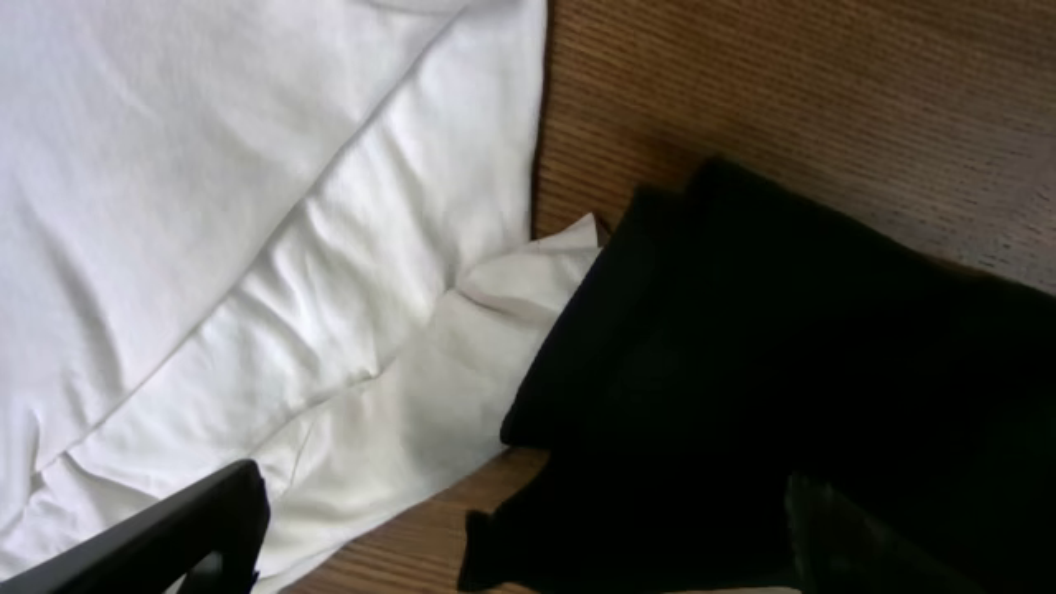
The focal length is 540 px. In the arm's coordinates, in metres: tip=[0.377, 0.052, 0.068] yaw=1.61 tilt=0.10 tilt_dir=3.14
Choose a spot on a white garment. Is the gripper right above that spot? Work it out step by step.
White garment: at (216, 249)
Spot straight below the gripper: (526, 326)
Error right in the picture: about -0.081 m
Error up in the picture: about 0.027 m
Picture right, in the arm's axes = (cos(yaw), sin(yaw)) = (cos(1.61), sin(1.61)) = (-0.039, 0.999)
Picture up, in the arm's axes = (-sin(yaw), cos(yaw)) = (-0.999, -0.039)
Move = error right * picture right + error up * picture up = -0.081 * (-0.039, 0.999) + 0.027 * (-0.999, -0.039) = (-0.024, -0.082) m
Goal = tip + move = (0.377, 0.052) + (-0.024, -0.082) = (0.353, -0.030) m
Length of the move = sqrt((-0.024)^2 + (-0.082)^2) = 0.085 m
Lined up (within 0.02 m)? 0.085 >= 0.02, so no
